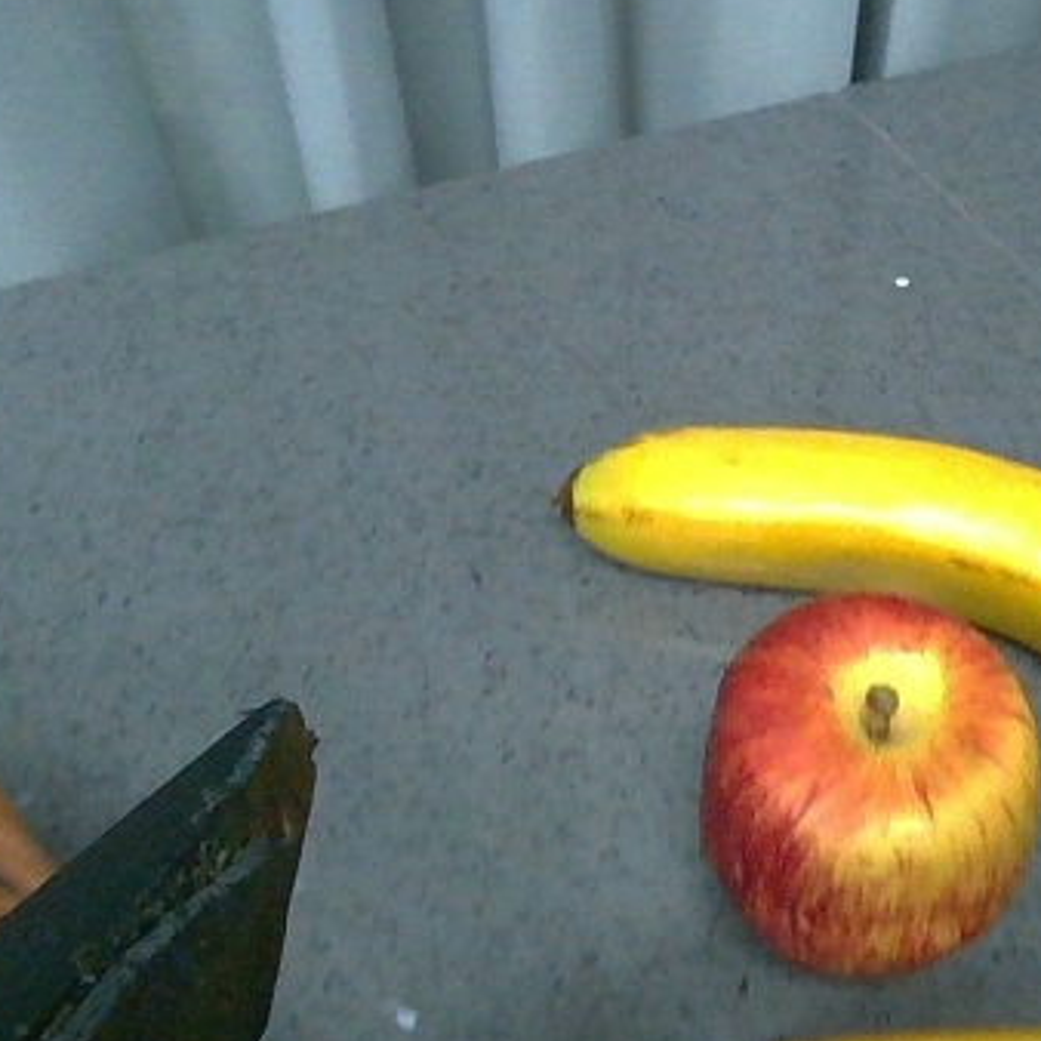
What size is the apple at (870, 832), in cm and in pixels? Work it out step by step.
True span ≈ 7.2 cm
Opposite edges: (870, 595), (870, 974)
Span in pixels = 974 - 595 = 379 px
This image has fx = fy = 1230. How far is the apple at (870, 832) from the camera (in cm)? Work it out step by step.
Distance = focal length * true span / span in pixels = 1230 * 7.2 / 379 = 23.4 cm
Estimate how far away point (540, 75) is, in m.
0.469
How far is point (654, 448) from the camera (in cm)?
31.7
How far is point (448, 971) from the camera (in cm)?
25.4
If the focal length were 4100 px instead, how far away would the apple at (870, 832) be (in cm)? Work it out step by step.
Distance = focal length * true span / span in pixels = 4100 * 7.2 / 379 = 77.9 cm
